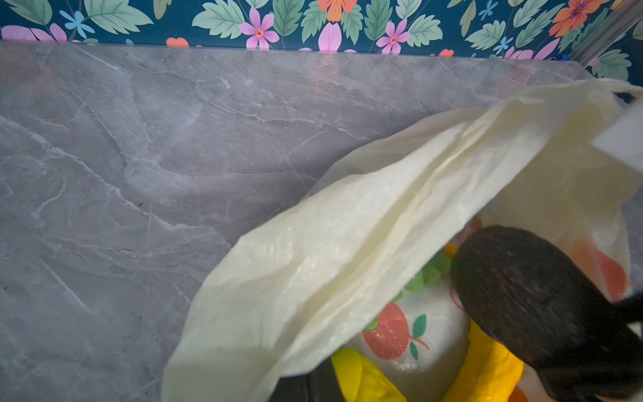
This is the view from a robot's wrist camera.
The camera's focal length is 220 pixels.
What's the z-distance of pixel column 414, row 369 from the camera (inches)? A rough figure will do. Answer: That's 7 in.
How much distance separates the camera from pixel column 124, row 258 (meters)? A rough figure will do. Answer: About 0.19 m.
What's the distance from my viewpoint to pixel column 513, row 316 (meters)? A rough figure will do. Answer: It's 0.12 m away.
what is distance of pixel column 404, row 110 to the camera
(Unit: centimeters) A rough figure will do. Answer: Looks like 33 cm.
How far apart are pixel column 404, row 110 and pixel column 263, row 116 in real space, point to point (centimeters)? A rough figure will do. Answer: The distance is about 21 cm.
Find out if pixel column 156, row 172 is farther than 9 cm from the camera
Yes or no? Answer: yes
